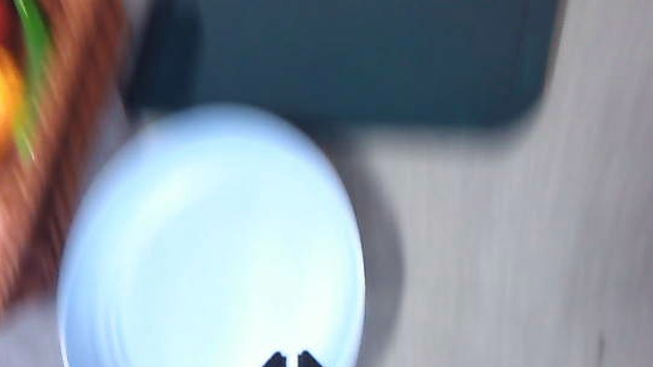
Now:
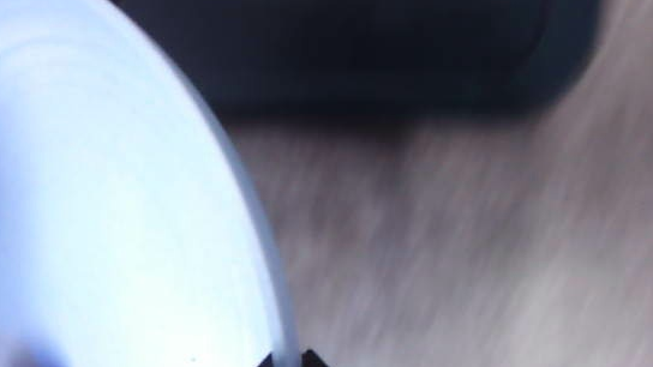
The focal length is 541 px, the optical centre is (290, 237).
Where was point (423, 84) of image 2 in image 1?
[441, 102]
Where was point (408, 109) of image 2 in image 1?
[430, 117]
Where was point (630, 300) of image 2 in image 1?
[565, 242]
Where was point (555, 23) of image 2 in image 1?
[527, 70]
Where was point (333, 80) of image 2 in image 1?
[379, 97]
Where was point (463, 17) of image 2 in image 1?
[472, 64]
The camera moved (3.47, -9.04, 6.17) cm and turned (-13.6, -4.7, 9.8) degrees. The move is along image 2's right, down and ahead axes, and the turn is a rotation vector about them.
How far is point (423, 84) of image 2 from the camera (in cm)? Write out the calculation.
Match in image 1: (441, 102)
Lens distortion: small
Without the rotation = (441, 102) rotated by (13.6, 4.7, -9.8) degrees = (468, -84)
Parallax in y = -84 − 84 = -168 px
Pixels from centre = -84 − 237 = -321 px
Depth = (focal length × move down − pixels from centre × move ahead) ÷ parallax = (541 × (-9.04) − (-321) × 6.17) ÷ (-168) = (-4890.64 − (-1980.57)) ÷ (-168) = -2910.07 ÷ (-168) = 17.3 cm
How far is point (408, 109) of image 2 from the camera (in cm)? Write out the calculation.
Match in image 1: (430, 117)
Lens distortion: small
Without the rotation = (430, 117) rotated by (13.6, 4.7, -9.8) degrees = (457, -63)
Parallax in y = -63 − 109 = -172 px
Pixels from centre = -63 − 237 = -300 px
Depth = (focal length × move down − pixels from centre × move ahead) ÷ parallax = (541 × (-9.04) − (-300) × 6.17) ÷ (-172) = (-4890.64 − (-1851)) ÷ (-172) = -3039.64 ÷ (-172) = 17.7 cm
